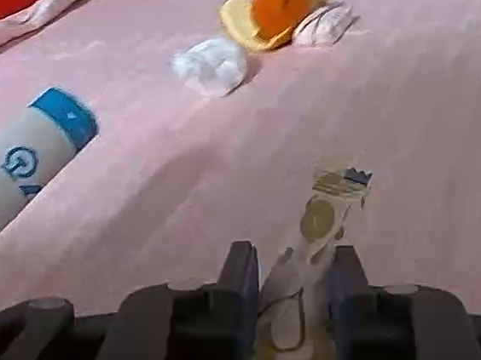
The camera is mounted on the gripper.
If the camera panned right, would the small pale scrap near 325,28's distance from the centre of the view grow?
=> No.
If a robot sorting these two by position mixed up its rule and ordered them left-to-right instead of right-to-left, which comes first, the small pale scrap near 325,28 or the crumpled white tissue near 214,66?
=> The crumpled white tissue.
